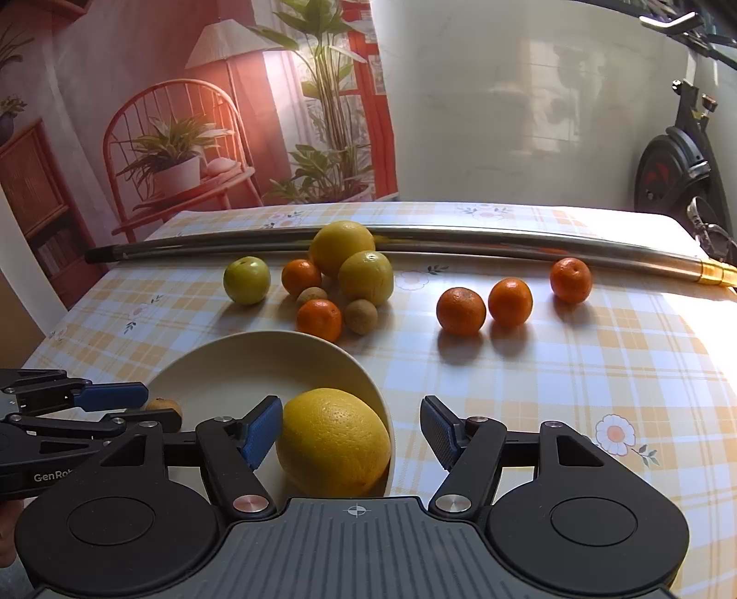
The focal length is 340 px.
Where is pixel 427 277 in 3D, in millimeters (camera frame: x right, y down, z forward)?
(70, -43, 323)

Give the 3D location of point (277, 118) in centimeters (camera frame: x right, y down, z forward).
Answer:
(-22.5, -59.7, 86.5)

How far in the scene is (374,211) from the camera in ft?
1.472

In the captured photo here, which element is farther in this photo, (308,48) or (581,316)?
(308,48)

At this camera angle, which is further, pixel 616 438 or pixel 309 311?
pixel 309 311

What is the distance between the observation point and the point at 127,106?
24.58 inches

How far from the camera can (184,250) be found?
0.433 m

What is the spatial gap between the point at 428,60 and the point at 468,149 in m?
0.397

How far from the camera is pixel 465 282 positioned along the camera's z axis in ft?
1.010

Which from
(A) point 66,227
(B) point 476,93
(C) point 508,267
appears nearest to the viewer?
(C) point 508,267

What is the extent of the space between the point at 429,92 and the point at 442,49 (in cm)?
19.3

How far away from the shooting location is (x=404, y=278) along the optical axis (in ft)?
1.073

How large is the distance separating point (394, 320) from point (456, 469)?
0.220 m

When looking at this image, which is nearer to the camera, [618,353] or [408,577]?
[408,577]

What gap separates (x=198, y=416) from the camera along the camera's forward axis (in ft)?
0.772

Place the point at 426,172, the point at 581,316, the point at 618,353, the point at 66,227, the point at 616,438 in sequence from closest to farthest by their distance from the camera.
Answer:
1. the point at 616,438
2. the point at 618,353
3. the point at 581,316
4. the point at 66,227
5. the point at 426,172

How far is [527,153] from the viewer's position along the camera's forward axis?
1134 mm

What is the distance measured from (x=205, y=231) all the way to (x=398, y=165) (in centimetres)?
103.7

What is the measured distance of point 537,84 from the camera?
36.50 inches

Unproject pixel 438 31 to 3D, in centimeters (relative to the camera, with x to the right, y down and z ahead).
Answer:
(30.9, -106.2, 89.3)

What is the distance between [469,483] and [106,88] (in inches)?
41.49

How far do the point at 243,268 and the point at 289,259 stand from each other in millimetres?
78

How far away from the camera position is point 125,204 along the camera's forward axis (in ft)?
2.541
